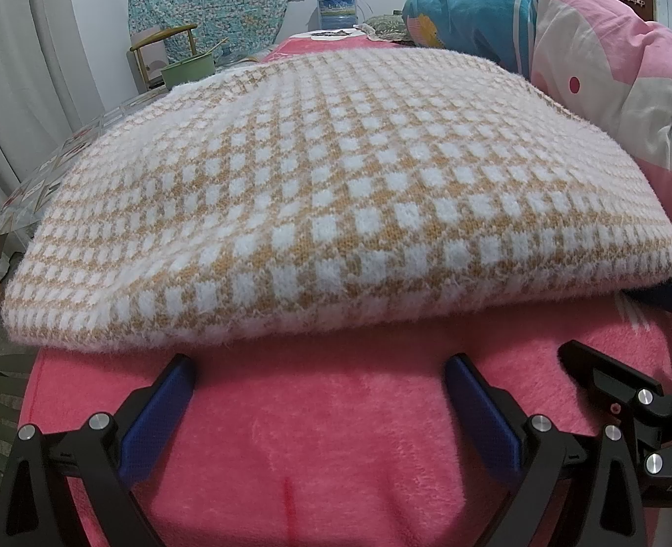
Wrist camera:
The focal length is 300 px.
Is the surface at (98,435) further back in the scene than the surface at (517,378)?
no
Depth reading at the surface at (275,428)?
approximately 9 cm
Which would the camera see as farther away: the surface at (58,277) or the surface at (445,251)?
the surface at (58,277)
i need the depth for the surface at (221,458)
approximately 9 cm
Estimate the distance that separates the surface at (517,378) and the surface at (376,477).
approximately 6 cm
